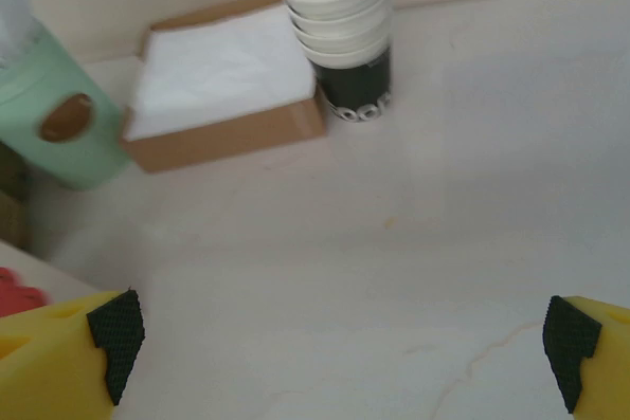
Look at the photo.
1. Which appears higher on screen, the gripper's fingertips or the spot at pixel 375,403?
the gripper's fingertips
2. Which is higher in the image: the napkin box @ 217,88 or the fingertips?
the napkin box @ 217,88
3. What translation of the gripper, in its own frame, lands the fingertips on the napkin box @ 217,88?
13.5 cm to the left, 5.5 cm down, 37.2 cm forward
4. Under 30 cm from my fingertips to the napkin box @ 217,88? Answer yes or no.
no
